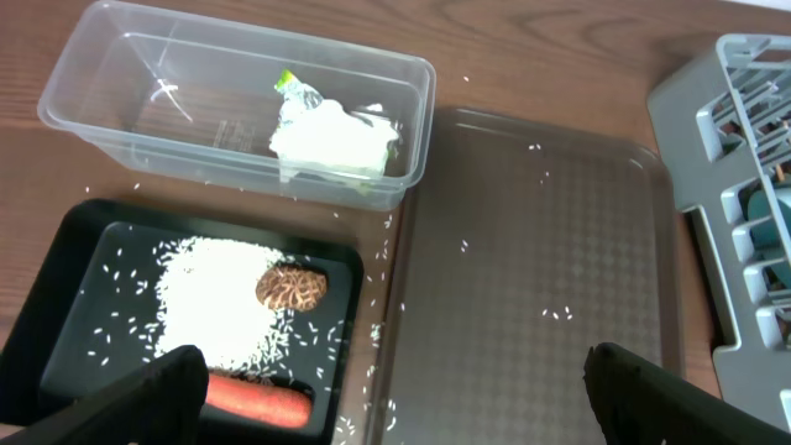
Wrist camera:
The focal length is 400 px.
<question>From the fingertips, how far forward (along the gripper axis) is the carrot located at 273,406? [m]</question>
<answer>approx. 0.160 m</answer>
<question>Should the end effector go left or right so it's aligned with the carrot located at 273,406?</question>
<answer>left</answer>
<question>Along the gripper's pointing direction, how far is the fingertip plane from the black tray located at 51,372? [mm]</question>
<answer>approx. 179 mm</answer>
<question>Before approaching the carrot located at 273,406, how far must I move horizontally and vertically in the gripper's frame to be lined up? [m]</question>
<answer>0.103 m left; 0.210 m down</answer>
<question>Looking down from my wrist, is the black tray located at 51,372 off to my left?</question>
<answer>yep</answer>
